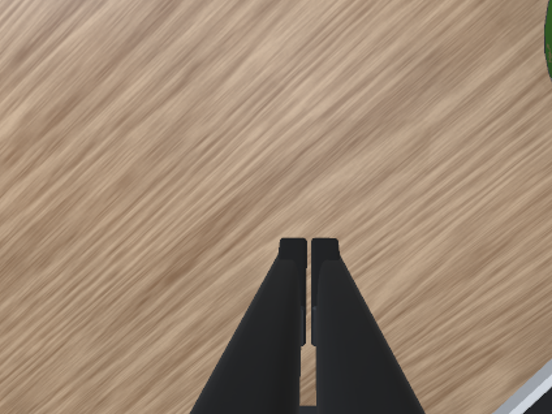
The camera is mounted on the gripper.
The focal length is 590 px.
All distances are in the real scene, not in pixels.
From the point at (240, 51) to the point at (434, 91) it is 0.05 meters.
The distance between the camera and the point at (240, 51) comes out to 0.15 meters.
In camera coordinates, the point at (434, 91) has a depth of 0.15 meters.
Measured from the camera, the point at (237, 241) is 0.17 meters away.
